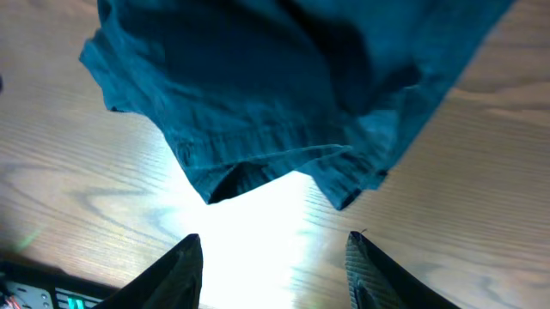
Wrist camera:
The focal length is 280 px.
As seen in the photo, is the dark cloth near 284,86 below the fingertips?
no
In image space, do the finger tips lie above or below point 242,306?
above
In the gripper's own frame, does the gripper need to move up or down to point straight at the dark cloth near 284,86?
up
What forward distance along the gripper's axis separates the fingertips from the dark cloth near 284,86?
7.9 cm
